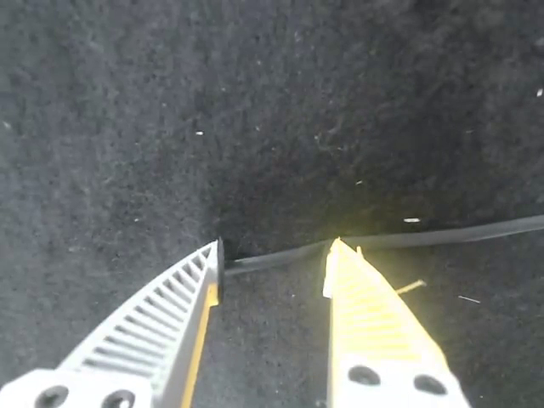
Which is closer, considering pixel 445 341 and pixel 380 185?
pixel 380 185

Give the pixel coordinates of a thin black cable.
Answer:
[441, 234]

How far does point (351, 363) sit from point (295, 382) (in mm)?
85

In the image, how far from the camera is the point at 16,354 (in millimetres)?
139

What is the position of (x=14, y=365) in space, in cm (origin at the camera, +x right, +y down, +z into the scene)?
(-9.0, 6.1, 14.1)

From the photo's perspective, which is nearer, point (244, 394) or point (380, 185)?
point (380, 185)

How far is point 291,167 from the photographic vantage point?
111 millimetres

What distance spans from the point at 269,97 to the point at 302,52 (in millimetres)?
14

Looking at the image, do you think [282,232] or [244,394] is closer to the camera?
[282,232]

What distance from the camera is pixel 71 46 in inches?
3.78

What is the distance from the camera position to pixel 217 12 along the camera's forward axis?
0.094 m

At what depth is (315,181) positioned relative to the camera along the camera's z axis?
0.370ft

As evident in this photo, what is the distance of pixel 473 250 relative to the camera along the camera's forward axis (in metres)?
0.123

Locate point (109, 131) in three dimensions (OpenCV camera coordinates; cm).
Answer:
(-4.1, -1.8, 10.5)

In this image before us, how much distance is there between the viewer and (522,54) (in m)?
0.099

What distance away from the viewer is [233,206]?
0.380ft

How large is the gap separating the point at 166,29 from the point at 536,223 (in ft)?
0.400

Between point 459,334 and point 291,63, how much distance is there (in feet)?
0.363
